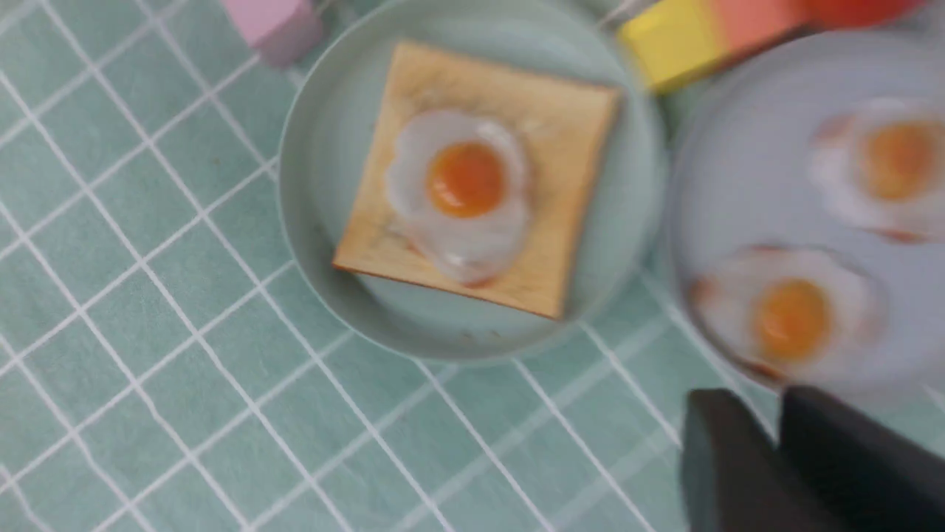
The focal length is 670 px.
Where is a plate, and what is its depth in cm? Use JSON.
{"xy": [533, 34], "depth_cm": 34.0}
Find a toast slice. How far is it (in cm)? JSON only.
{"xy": [559, 111], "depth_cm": 32.8}
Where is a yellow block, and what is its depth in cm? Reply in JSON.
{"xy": [674, 39], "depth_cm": 31.3}
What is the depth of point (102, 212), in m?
0.35
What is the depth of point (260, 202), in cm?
34.9
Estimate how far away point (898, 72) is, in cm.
33.5
